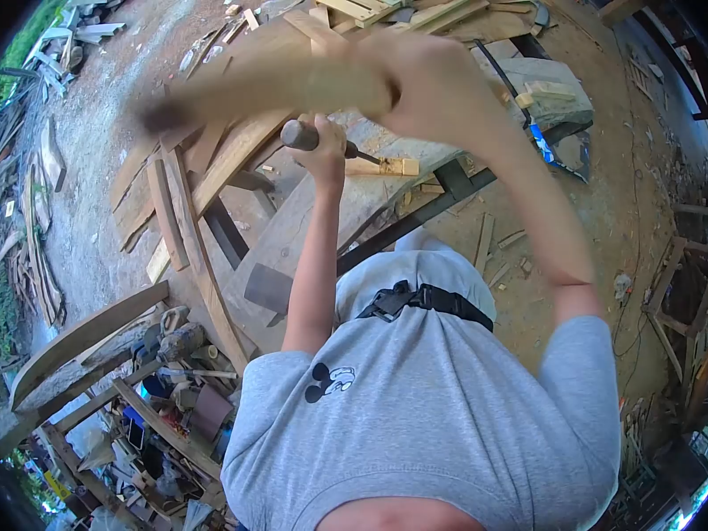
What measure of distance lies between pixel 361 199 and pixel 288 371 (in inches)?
13.63

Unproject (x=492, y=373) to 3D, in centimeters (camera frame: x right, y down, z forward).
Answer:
(12.2, 9.4, 20.3)

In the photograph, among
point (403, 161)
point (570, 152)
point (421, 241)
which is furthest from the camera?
point (570, 152)

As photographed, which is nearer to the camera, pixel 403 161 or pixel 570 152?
pixel 403 161

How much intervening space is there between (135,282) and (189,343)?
753 mm

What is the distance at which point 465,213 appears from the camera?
1.206 m

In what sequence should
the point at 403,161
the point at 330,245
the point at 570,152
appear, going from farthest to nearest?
the point at 570,152, the point at 403,161, the point at 330,245

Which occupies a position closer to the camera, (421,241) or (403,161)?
(403,161)

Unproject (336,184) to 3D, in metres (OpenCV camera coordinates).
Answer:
(-0.022, -0.102, 0.330)

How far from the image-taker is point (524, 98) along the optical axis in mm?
421

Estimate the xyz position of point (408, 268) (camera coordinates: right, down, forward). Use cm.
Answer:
(7.8, 0.4, 38.7)

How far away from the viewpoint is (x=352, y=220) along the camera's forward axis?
518 millimetres

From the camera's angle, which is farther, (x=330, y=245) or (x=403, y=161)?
(x=403, y=161)

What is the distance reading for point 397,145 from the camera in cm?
48.8

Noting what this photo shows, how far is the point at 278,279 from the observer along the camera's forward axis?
542mm

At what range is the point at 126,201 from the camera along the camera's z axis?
62.8 cm

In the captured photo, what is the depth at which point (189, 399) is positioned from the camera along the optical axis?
3.962 ft

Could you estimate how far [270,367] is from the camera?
0.952 feet

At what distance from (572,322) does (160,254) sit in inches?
34.01

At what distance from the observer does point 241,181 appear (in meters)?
1.057

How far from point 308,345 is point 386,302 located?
113 mm

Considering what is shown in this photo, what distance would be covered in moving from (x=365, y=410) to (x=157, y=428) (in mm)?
1156

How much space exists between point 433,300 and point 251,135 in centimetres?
53.1
